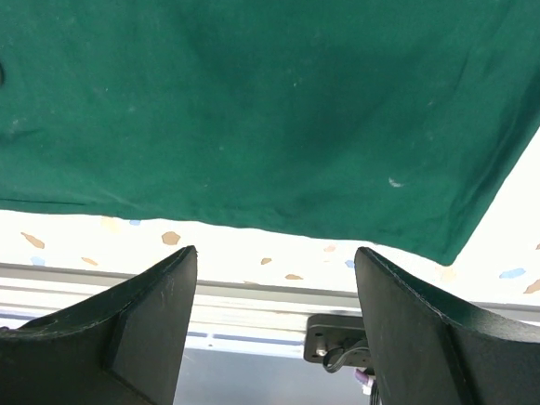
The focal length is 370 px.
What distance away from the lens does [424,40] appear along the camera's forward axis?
13.2 cm

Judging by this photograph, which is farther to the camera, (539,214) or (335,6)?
(539,214)

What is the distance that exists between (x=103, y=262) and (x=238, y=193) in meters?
0.134

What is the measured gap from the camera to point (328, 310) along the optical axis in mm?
276

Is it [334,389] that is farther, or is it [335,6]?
[334,389]

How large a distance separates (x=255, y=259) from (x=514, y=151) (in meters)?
0.156

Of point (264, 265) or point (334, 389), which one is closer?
point (264, 265)

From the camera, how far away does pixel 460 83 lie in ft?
0.459

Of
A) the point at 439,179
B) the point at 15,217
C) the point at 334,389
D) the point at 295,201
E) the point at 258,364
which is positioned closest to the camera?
the point at 439,179

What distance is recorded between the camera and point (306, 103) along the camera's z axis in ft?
0.510

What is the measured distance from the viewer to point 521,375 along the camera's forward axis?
0.050 m

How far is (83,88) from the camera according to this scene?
6.43 inches

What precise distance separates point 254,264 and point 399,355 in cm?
15.8

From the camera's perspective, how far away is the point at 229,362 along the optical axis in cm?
35.6

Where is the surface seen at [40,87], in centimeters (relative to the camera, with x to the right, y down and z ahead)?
(-10.3, -5.1, 16.6)

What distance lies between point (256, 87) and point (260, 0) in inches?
1.31

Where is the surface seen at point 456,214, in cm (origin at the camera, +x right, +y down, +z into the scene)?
(9.1, 0.6, 17.5)

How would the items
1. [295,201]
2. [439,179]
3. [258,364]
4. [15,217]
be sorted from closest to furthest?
[439,179] < [295,201] < [15,217] < [258,364]

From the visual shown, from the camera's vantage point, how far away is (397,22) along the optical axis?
0.129 m

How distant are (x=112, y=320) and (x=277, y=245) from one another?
0.514 ft

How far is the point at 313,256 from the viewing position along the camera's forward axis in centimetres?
23.2

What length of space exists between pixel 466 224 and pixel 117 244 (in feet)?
0.697

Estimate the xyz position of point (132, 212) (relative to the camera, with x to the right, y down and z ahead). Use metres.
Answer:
(-0.080, 0.006, 0.215)
